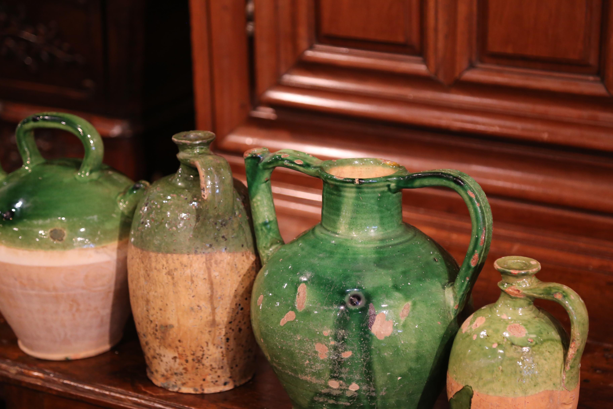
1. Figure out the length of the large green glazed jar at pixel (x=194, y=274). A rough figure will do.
0.3 m
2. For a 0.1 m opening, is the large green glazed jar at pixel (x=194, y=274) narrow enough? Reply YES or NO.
NO
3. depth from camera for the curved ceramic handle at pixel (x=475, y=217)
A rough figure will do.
1.3 m
